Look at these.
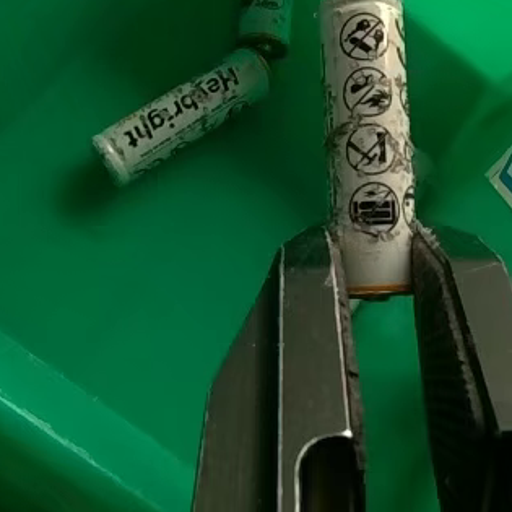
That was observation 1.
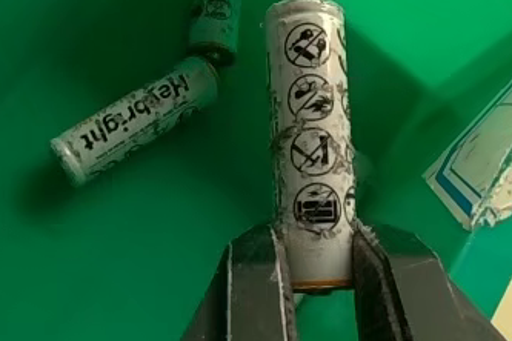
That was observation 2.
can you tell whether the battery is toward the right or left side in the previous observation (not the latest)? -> Left.
